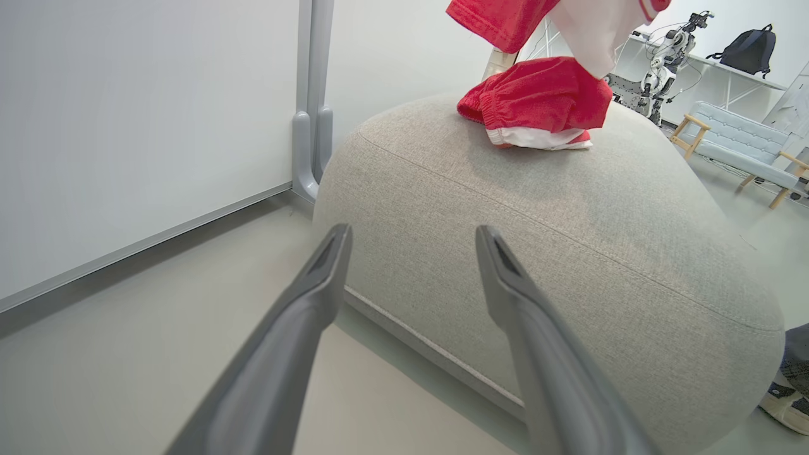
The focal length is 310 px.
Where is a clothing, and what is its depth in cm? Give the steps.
Position in the image: (538, 105)
Edges: (458, 103), (608, 103)
Size in pixels = 608 - 458 = 150 px
True size ≈ 17.2 cm
Depth = focal length * true size / size in pixels = 310 * 17.2 / 150 = 35.5 cm
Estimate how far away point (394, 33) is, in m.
0.754
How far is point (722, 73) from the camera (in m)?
2.689
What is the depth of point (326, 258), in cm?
8.7
